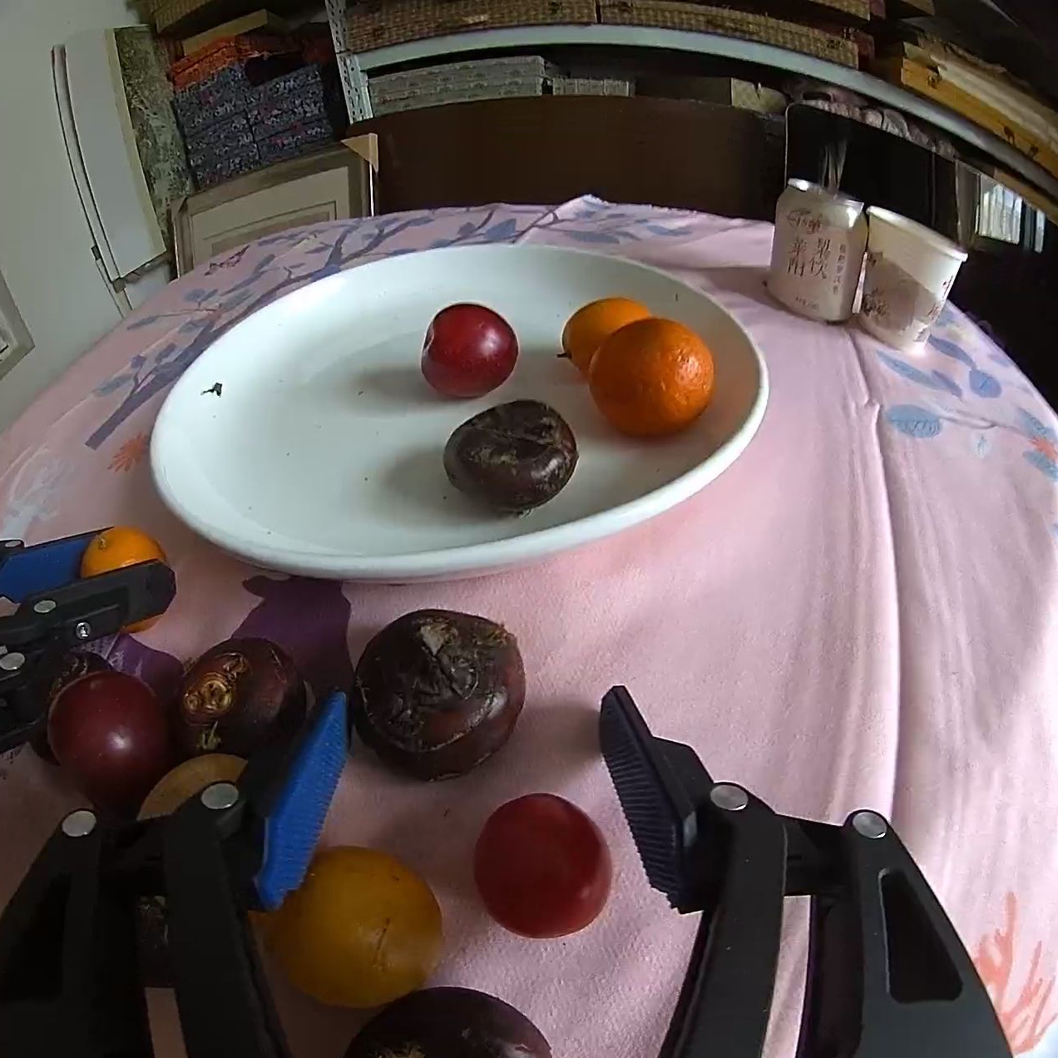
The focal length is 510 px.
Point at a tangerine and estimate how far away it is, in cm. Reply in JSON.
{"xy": [651, 373], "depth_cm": 15.4}
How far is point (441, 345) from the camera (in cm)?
18.6
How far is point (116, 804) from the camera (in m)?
0.102
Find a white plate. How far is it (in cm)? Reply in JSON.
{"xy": [309, 467], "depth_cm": 19.2}
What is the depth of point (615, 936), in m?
0.091
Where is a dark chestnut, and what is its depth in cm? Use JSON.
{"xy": [439, 681], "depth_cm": 11.1}
